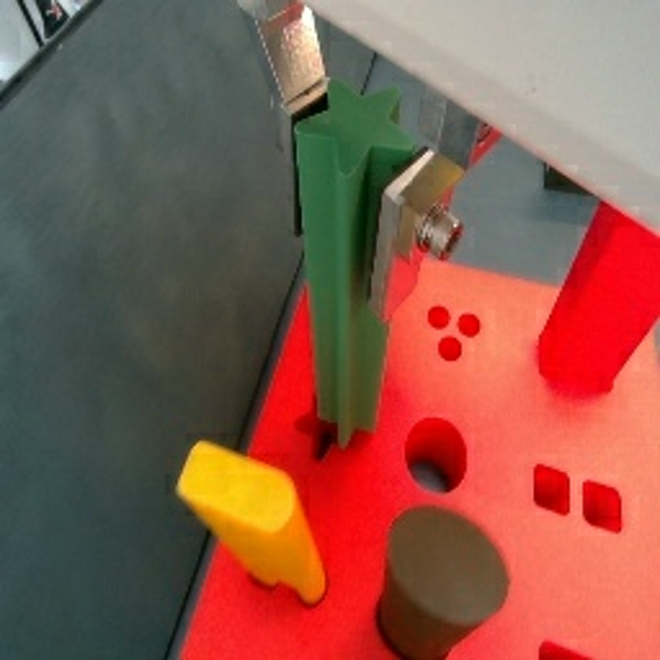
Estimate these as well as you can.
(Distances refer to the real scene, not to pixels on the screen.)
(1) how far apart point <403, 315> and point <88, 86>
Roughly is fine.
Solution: 0.24 meters.
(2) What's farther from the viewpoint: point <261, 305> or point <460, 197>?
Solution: Point <460, 197>.
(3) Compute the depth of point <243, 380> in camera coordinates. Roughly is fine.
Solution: 0.31 meters.
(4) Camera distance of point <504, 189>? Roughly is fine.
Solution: 0.40 meters.
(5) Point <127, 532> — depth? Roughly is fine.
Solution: 0.24 meters.
